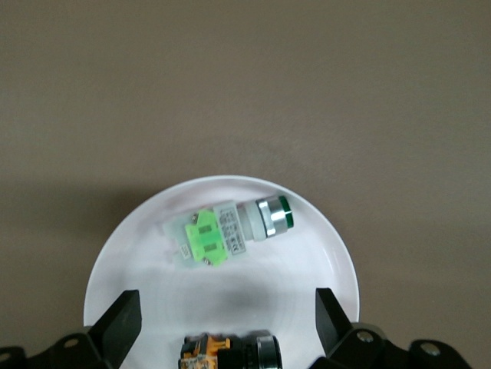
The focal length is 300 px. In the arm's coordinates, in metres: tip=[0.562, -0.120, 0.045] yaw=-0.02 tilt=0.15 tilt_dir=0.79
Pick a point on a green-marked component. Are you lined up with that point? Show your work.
Green-marked component: at (205, 240)
Where the gripper would land: (224, 267)
Offset right in the image ≈ -0.013 m
Offset up in the image ≈ 0.026 m
Image right, in the arm's axes = (cos(yaw), sin(yaw)) = (cos(-0.02), sin(-0.02)) = (1.000, -0.020)
Image up, in the arm's axes = (-sin(yaw), cos(yaw)) = (0.020, 1.000)
Move = offset right × image right + offset up × image up = -0.013 × (1.000, -0.020) + 0.026 × (0.020, 1.000) = (-0.012, 0.026) m
Target = tip + move = (0.562, -0.120) + (-0.012, 0.026) = (0.550, -0.094) m
Distance to move = √((-0.012)² + 0.026²) = 0.029 m
Lined up (within 0.02 m)? 0.029 ≥ 0.02, so no
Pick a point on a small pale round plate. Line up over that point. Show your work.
Small pale round plate: at (259, 291)
Where the gripper would land: (224, 267)
Offset right in the image ≈ 0.025 m
Offset up in the image ≈ -0.018 m
Image right, in the arm's axes = (cos(yaw), sin(yaw)) = (cos(-0.02), sin(-0.02)) = (1.000, -0.020)
Image up, in the arm's axes = (-sin(yaw), cos(yaw)) = (0.020, 1.000)
Move = offset right × image right + offset up × image up = 0.025 × (1.000, -0.020) + (-0.018) × (0.020, 1.000) = (0.025, -0.018) m
Target = tip + move = (0.562, -0.120) + (0.025, -0.018) = (0.587, -0.138) m
Distance to move = √(0.025² + (-0.018)²) = 0.031 m
Lined up already (within 0.02 m)? 0.031 ≥ 0.02, so no
